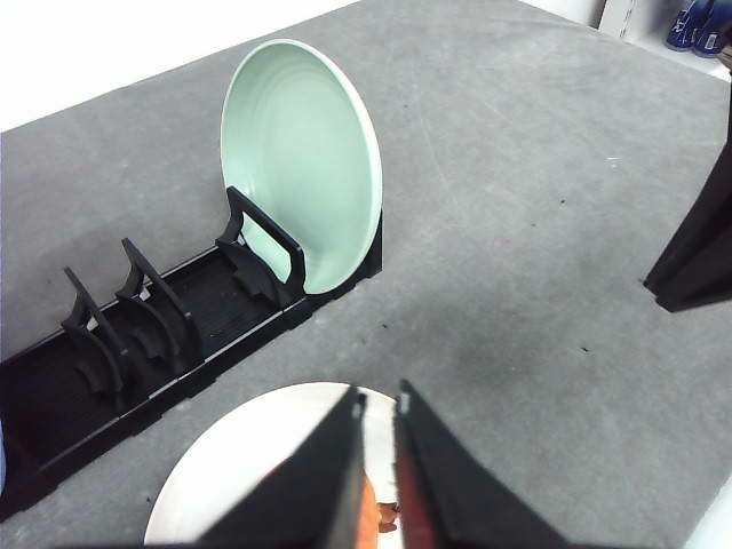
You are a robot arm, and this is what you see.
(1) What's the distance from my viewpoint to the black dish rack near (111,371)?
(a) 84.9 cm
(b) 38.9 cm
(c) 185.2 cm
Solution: b
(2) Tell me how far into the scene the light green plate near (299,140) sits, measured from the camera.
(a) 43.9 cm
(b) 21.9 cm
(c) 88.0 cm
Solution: a
